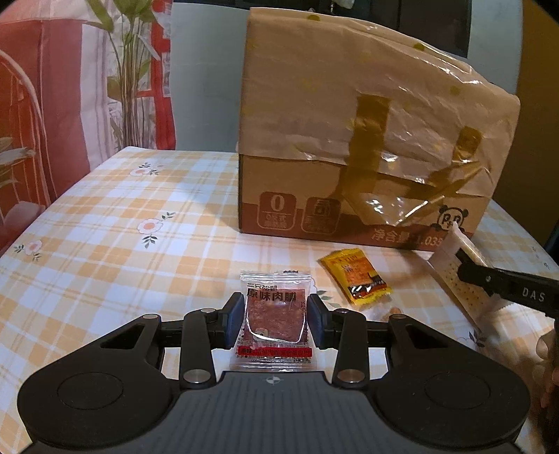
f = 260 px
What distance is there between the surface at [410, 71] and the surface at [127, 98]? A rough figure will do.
610 mm.

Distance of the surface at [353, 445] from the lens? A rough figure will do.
36 mm.

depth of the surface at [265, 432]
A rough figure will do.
40 mm.

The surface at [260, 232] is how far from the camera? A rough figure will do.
275 mm.

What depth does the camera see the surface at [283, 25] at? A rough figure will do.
162 mm.

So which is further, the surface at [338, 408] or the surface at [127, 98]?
The surface at [127, 98].

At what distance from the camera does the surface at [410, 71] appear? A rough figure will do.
171 mm.

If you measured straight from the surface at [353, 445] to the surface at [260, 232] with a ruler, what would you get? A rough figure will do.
245 mm.

